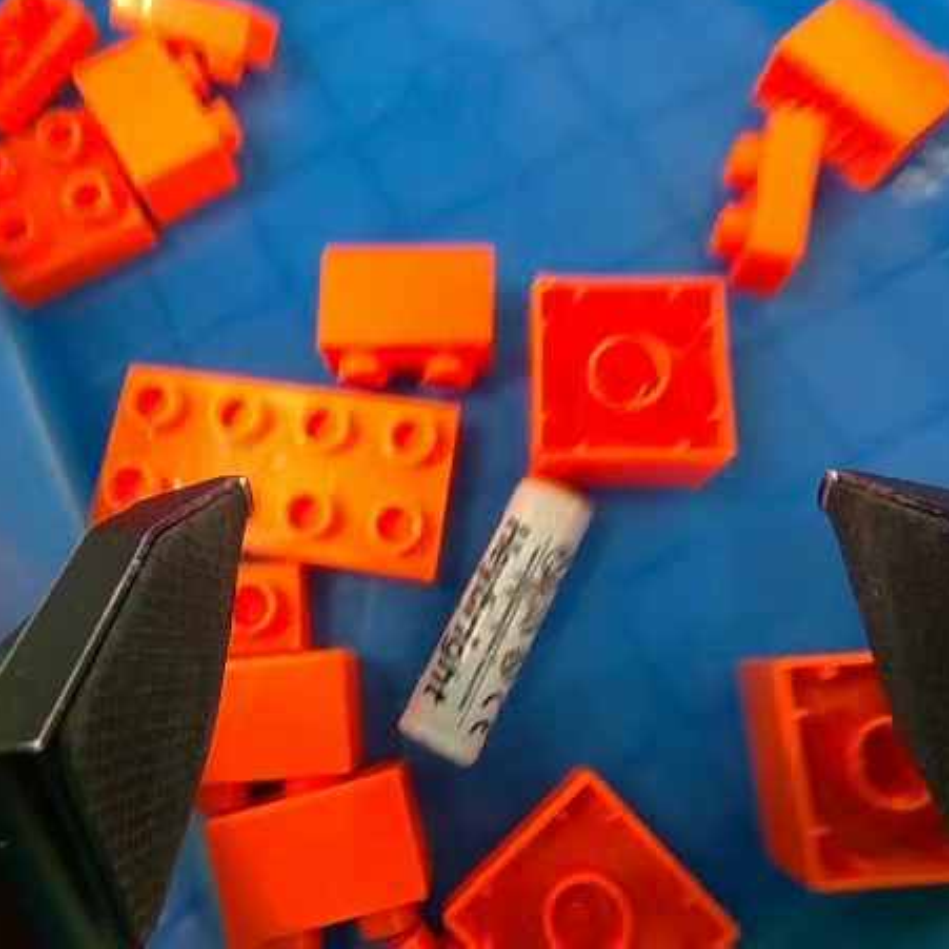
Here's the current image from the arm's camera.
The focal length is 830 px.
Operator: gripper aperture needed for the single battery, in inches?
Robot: About 0.5 inches
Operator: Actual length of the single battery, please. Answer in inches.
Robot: About 1.8 inches
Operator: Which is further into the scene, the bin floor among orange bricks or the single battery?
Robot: The bin floor among orange bricks
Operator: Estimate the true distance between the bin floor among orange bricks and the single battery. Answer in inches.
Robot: About 4.0 inches
